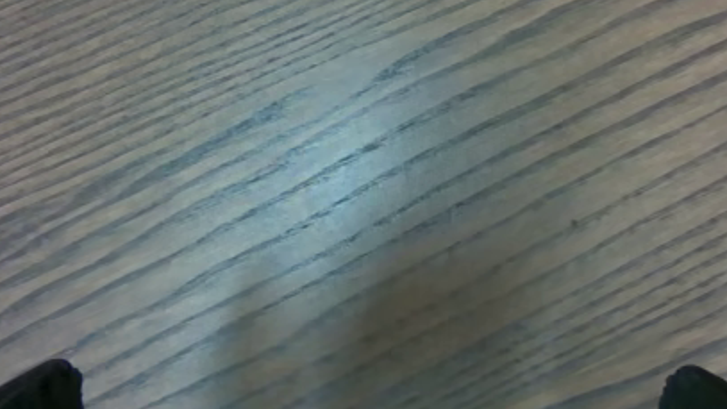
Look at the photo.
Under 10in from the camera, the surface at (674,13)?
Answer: yes
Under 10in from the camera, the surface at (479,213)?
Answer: yes
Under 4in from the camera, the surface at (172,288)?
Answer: no
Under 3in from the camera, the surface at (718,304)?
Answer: no
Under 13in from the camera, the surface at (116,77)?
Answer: yes
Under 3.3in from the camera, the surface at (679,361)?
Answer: no
